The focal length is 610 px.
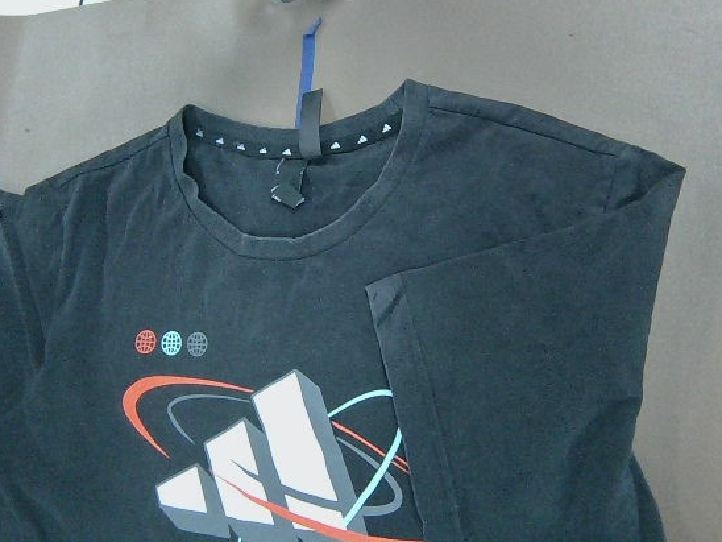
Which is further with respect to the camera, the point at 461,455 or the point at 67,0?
the point at 67,0

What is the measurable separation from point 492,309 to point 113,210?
0.312 m

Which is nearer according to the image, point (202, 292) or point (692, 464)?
point (692, 464)

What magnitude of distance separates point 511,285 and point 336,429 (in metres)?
0.145

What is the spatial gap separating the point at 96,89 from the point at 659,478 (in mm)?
511

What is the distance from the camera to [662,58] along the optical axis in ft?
1.194

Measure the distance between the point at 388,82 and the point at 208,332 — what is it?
0.221 meters

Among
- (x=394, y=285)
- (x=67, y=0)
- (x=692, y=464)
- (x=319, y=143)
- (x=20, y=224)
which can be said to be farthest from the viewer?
(x=67, y=0)

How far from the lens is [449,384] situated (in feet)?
1.230

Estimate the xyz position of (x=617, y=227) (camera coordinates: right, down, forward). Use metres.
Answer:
(0.147, -0.025, 0.351)

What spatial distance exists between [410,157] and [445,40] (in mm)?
87

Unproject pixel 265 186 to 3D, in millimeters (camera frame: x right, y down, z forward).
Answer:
(-70, -62, 444)

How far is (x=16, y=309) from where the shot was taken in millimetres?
511

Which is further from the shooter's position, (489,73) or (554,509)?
(489,73)

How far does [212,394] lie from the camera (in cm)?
43.5

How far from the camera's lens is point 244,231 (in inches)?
17.54

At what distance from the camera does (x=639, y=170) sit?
352 millimetres

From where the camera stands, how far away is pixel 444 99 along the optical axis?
398mm

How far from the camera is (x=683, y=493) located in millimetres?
330

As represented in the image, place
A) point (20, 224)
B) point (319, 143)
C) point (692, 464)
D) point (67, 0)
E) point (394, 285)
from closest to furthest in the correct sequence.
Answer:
point (692, 464), point (394, 285), point (319, 143), point (20, 224), point (67, 0)

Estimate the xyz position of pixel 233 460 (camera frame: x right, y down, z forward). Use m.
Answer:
(-0.087, 0.130, 0.421)

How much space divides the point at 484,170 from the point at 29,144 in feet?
1.345

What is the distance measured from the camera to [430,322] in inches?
15.17
